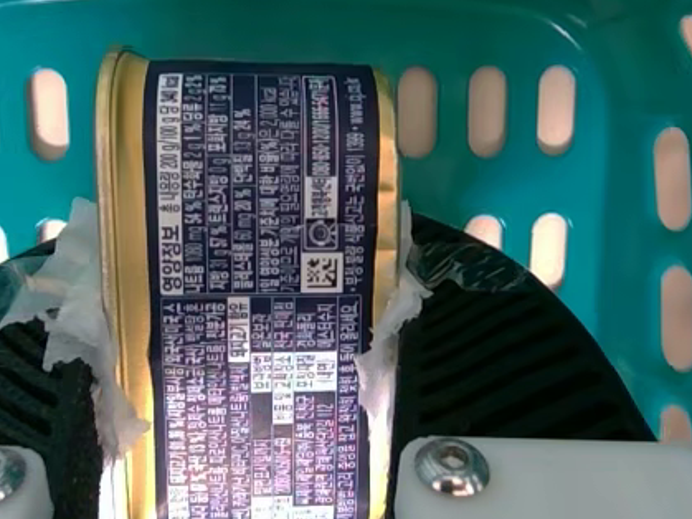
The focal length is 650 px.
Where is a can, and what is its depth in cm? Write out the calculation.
Location: (246, 176)
Edge pixels: (106, 307), (390, 293)
Size in pixels = sqrt((390 - 106)**2 + (307 - 293)**2) = 284 px
Real size ~ 4.7 cm
Depth = focal length * real size / size in pixels = 650 * 4.7 / 284 = 10.8 cm
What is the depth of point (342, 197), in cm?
10.8
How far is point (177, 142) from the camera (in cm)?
10.4
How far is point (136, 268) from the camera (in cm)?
10.6
